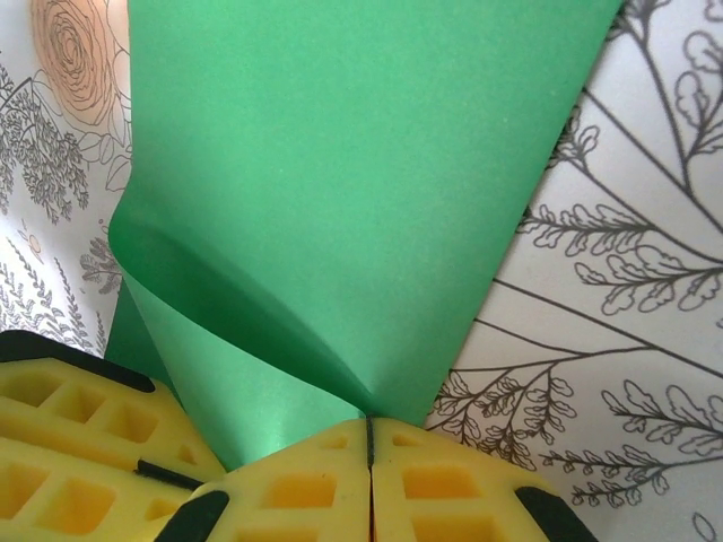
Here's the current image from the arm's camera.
How far is the spot at pixel (x=76, y=148) from me, looking through this camera? No need to be exact. Reply in plain English. Answer: 128 mm.
How far back from the lens is the spot at pixel (x=594, y=342)? No need to be exact. Reply in plain English. Answer: That's 63 mm.
Find the distance between the spot at pixel (x=241, y=73) and the camera. No need to be exact. Reply in plain English. Answer: I'd say 83 mm.
Say whether the spot at pixel (x=651, y=60) is located less than 30 mm from the camera that shot this. Answer: Nope
